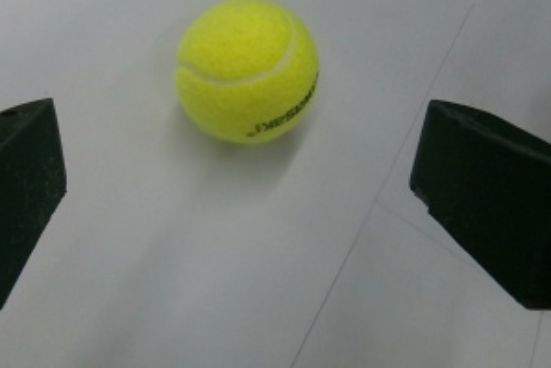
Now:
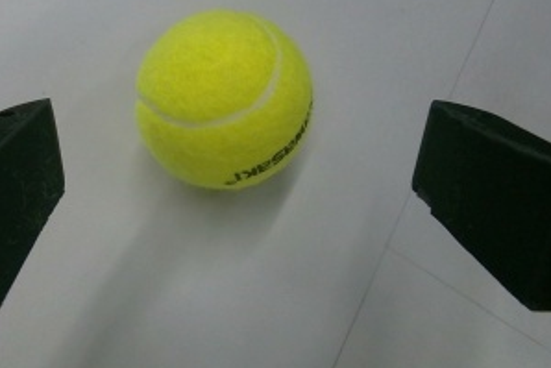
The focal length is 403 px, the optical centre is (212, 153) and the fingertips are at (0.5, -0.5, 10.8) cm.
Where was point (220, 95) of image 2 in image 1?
[249, 59]
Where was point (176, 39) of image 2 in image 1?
[213, 17]
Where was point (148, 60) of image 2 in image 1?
[189, 34]
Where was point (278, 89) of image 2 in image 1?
[293, 58]
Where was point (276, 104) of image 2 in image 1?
[291, 69]
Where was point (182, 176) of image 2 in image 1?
[211, 129]
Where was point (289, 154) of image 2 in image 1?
[298, 113]
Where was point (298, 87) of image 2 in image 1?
[308, 59]
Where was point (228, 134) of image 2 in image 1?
[253, 90]
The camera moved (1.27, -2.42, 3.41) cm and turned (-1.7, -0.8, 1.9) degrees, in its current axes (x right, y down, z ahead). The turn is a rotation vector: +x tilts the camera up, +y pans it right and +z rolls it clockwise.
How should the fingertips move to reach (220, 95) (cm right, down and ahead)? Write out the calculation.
Match in image 1: (249, 59)
Lens distortion: small
With the camera's turn undone = (249, 59) rotated by (1.7, 0.8, -1.9) degrees = (252, 45)
Shift in y = 45 - 95 = -50 px
Pixels from centre = 45 - 153 = -108 px
Depth = (focal length · move down - pixels from centre · move ahead) / shift = (403 · (-2.42) - (-108) · 3.41) / (-50) = (-975.26 - (-368.28)) / (-50) = -606.98 / (-50) = 12.1 cm
Right of the camera = (x - centre x) · depth / focal length = (220 - 212) · 12.1 / 403 = 0.2 cm
Down from the camera = (y - centre y) · depth / focal length = (95 - 153) · 12.1 / 403 = -1.7 cm
From the fingertips = (right, down, depth) - fingertips = (0.2, -1.7, 12.1) - (0.5, -0.5, 10.8) = (-0.3, -1.2, 1.3) cm
Would closing now pinch that exact spot? no
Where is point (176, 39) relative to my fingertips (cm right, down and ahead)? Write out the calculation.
Match in image 1: (213, 17)
Lens distortion: small
With the camera's turn undone = (213, 17) rotated by (1.7, 0.8, -1.9) degrees = (214, 3)
Shift in x = 214 - 176 = 38 px
Pixels from centre = 214 - 212 = 2 px
Depth = (focal length · move right - pixels from centre · move ahead) / shift = (403 · 1.27 - 2 · 3.41) / 38 = (511.81 - 6.82) / 38 = 504.99 / 38 = 13.3 cm
Right of the camera = (x - centre x) · depth / focal length = (176 - 212) · 13.3 / 403 = -1.2 cm
Down from the camera = (y - centre y) · depth / focal length = (39 - 153) · 13.3 / 403 = -3.8 cm
From the fingertips = (right, down, depth) - fingertips = (-1.2, -3.8, 13.3) - (0.5, -0.5, 10.8) = (-1.7, -3.3, 2.5) cm
Would closing now pinch that exact spot? no
